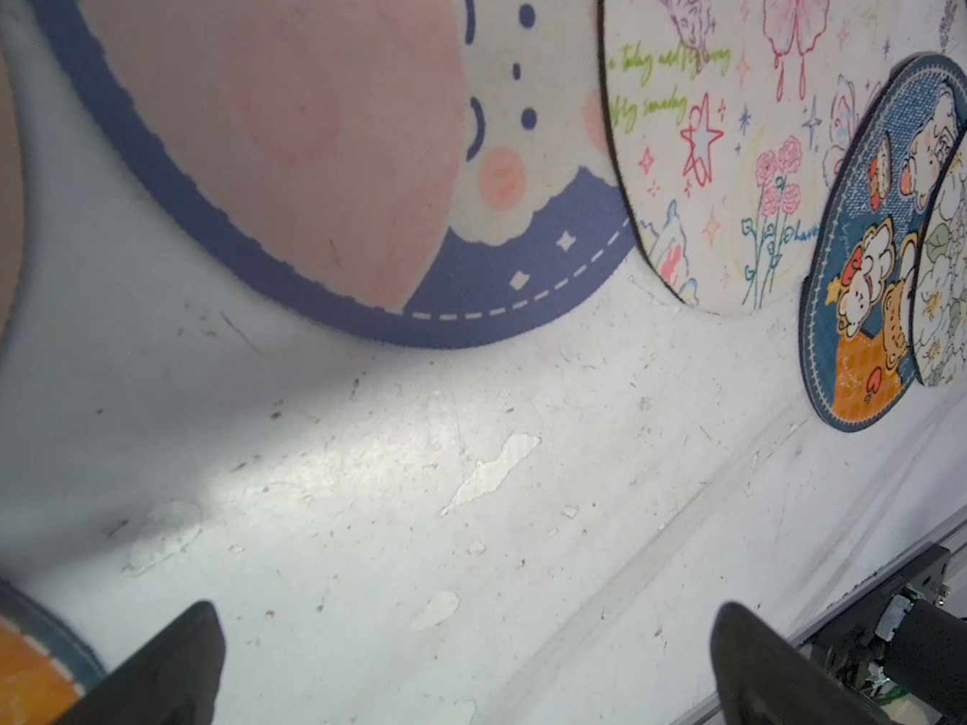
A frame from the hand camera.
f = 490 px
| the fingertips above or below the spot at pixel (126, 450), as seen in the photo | below |
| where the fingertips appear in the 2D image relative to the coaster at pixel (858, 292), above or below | below |
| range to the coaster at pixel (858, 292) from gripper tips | 25.6 cm |
